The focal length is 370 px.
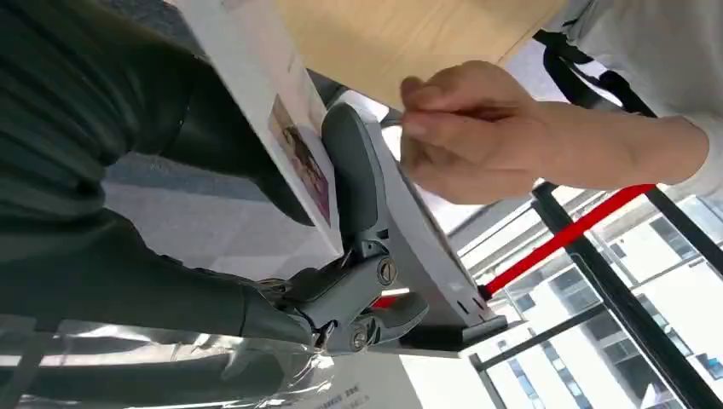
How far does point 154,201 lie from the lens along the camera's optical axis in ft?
4.989

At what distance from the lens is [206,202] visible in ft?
5.438

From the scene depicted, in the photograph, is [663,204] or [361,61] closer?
[361,61]

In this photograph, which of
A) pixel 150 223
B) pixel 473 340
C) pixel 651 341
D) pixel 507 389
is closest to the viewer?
pixel 473 340

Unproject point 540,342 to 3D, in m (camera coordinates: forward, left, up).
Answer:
(3.253, -1.589, -1.206)

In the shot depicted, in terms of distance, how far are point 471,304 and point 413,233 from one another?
291mm

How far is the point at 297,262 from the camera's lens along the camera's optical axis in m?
2.521

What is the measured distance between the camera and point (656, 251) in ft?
9.343

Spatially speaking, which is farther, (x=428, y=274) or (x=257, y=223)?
(x=257, y=223)

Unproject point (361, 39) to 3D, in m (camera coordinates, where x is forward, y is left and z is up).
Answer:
(0.392, 0.001, 0.179)

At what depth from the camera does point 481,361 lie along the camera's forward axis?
3.575 metres

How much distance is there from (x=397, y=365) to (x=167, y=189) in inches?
86.71

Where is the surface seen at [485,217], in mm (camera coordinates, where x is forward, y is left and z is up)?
(3252, -1090, -91)

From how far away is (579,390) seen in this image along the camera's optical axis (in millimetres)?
3079

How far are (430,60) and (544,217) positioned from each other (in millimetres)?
3084

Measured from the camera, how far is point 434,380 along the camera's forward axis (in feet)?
9.830

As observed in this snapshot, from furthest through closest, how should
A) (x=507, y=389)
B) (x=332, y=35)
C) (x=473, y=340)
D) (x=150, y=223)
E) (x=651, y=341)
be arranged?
(x=507, y=389) > (x=651, y=341) > (x=150, y=223) > (x=473, y=340) > (x=332, y=35)

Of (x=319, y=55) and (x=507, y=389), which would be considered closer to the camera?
(x=319, y=55)

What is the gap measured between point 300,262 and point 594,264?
226.9cm

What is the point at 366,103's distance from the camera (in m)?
1.515

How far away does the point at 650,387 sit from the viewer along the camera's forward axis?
2799 millimetres

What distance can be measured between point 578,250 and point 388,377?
183.1 centimetres

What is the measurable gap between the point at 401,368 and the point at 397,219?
6.661 feet
